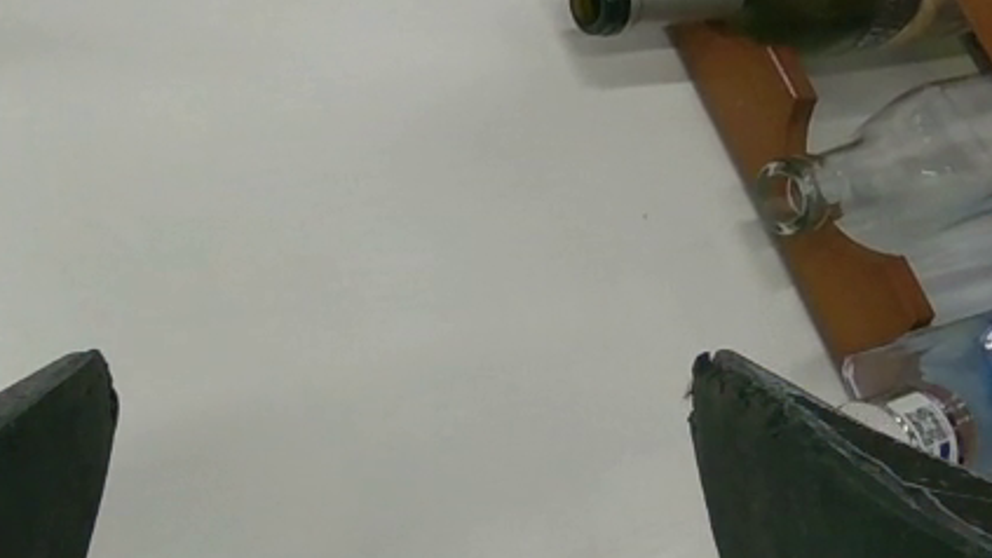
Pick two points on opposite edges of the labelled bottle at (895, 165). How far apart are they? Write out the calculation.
Actual size ≈ 5.3 cm
Opposite edges: (874, 115), (927, 238)
Size in pixels = √((927 − 874)² + (238 − 115)²) = 134 px
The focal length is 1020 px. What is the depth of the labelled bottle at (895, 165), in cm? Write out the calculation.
Depth = focal length × actual size / size in pixels = 1020 × 5.3 / 134 = 40.3 cm
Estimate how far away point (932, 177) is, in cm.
39.8
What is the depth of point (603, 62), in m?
0.423
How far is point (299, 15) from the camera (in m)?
0.369
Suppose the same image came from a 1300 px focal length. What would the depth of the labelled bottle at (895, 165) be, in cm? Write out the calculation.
Depth = focal length × actual size / size in pixels = 1300 × 5.3 / 134 = 51.4 cm
